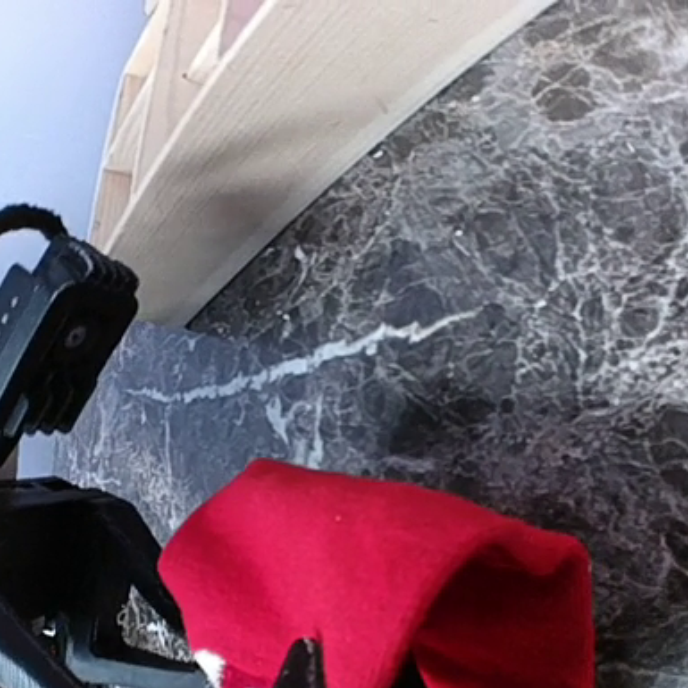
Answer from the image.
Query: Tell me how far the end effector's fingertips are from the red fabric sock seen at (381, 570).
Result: around 1.5 cm
